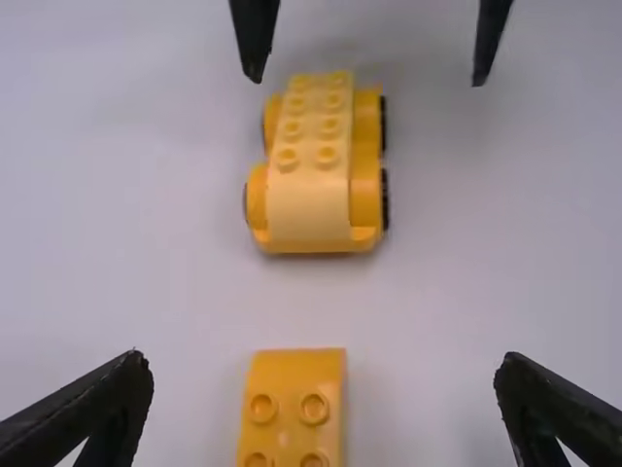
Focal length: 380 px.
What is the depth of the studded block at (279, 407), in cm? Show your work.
Actual size ≈ 3.1 cm
Opposite edges: (242, 407), (343, 407)
Size in pixels = 343 - 242 = 101 px
Depth = focal length * actual size / size in pixels = 380 * 3.1 / 101 = 11.7 cm
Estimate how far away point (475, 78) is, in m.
0.151
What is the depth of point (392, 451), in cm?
12.5
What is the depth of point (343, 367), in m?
0.127
